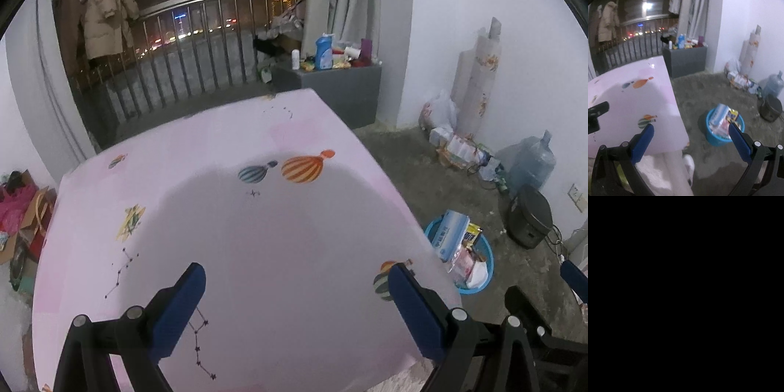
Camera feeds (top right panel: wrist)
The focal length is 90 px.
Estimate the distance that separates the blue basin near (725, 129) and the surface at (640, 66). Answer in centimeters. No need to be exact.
roughly 61 centimeters
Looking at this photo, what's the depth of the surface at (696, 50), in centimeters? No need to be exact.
That's 112 centimeters.
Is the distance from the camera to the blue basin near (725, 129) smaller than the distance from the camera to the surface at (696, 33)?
yes
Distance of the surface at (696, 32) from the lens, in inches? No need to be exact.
Around 48 inches.
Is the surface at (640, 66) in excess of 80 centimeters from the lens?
no
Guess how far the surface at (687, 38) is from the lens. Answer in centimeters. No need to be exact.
Around 120 centimeters.
